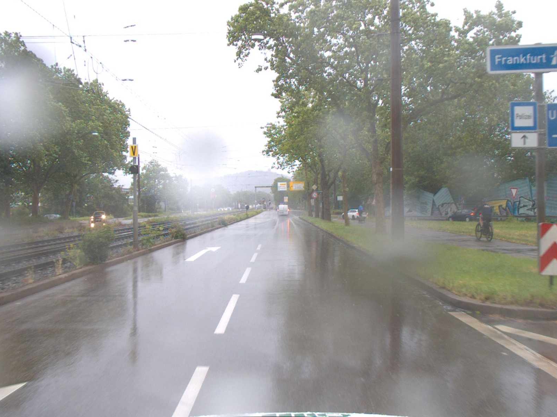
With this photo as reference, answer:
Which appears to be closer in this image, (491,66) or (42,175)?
(491,66)

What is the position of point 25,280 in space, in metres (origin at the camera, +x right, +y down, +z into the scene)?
(-4.96, 1.35, 11.02)

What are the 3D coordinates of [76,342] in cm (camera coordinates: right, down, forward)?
(-226, 143, 628)

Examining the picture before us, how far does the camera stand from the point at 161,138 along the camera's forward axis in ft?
61.2

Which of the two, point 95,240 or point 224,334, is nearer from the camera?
point 224,334

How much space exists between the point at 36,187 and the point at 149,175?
178 ft

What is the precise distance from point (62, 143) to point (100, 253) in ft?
173

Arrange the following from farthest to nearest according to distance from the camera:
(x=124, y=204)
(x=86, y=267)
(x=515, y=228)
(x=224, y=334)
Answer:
(x=124, y=204) → (x=86, y=267) → (x=515, y=228) → (x=224, y=334)

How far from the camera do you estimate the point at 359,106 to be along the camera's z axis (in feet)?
88.4

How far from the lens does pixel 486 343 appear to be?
28.4ft

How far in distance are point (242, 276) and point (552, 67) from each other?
25.6ft

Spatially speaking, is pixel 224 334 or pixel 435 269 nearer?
pixel 224 334

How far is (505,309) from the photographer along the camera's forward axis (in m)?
8.26

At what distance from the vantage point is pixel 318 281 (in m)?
59.8

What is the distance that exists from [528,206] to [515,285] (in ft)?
4.39

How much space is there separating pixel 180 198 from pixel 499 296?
12.4 m

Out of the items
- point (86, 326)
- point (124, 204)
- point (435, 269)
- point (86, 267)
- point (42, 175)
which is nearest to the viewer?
point (86, 326)

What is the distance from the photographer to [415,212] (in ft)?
252

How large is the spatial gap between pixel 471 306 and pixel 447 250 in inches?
342

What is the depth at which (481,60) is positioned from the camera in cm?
1198

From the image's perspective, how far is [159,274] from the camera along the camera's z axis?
18.6m

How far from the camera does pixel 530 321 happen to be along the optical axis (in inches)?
306

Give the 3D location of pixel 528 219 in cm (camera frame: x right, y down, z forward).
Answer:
(352, 15, 791)
